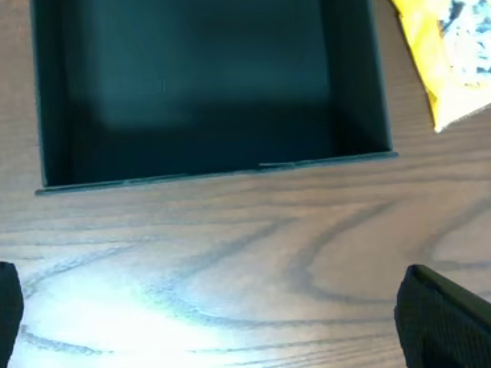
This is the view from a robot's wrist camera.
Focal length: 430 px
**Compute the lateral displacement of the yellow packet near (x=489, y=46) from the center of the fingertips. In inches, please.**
7.9in to the right

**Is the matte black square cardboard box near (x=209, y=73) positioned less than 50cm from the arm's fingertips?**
yes

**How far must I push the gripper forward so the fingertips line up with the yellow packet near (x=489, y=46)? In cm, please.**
~22.7cm

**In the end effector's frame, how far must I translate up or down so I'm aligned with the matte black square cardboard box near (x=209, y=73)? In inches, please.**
1.0in down

